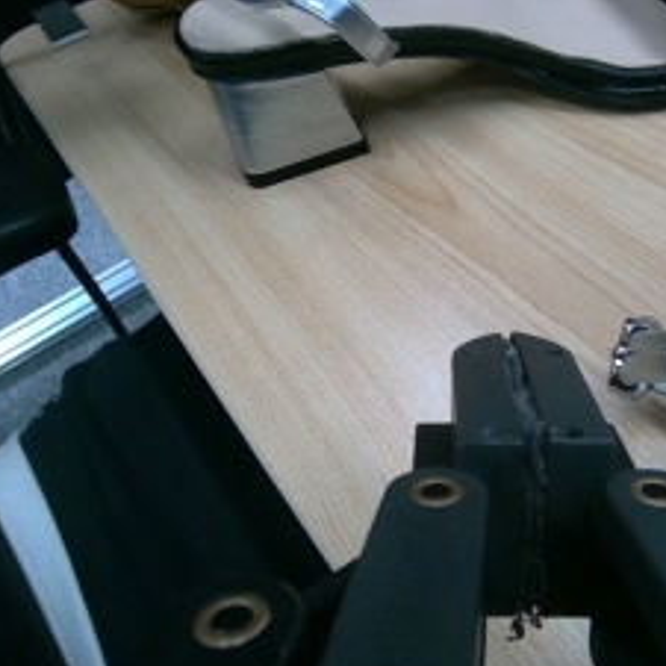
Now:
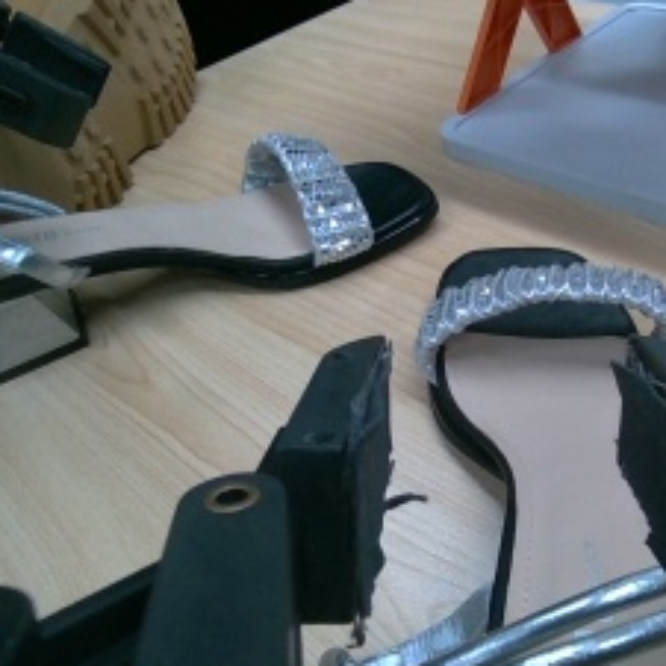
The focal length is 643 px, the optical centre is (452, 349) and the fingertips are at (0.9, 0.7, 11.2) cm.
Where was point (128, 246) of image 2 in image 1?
[441, 22]
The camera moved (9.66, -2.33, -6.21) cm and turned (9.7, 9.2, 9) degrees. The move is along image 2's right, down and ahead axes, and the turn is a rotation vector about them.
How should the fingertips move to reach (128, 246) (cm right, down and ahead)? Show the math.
Match in image 1: (441, 22)
Lens distortion: small
With the camera's turn undone = (441, 22) rotated by (-9.7, -9.2, -9) degrees = (300, 157)
Parallax in x = 300 − 128 = 172 px
Pixels from centre = 300 − 452 = -152 px
Depth = (focal length × move right − pixels from centre × move ahead) ÷ parallax = (643 × 9.66 − (-152) × (-6.21)) ÷ 172 = (6211.38 − 943.92) ÷ 172 = 5267.46 ÷ 172 = 30.6 cm
Right of the camera = (x − centre x) × depth ÷ focal length = (128 − 452) × 30.6 ÷ 643 = -15.4 cm
Down from the camera = (y − centre y) × depth ÷ focal length = (246 − 349) × 30.6 ÷ 643 = -4.9 cm
Offset = (right, down, depth) − fingertips = (-15.4, -4.9, 30.6) − (0.9, 0.7, 11.2) = (-16.3, -5.6, 19.4) cm
Between the fingers? no
